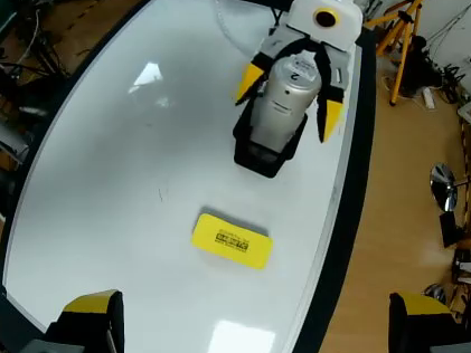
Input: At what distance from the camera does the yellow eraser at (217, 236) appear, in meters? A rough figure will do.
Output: around 0.32 m
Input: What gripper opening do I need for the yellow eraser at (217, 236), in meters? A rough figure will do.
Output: around 0.04 m
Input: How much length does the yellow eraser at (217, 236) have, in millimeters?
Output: around 108 mm
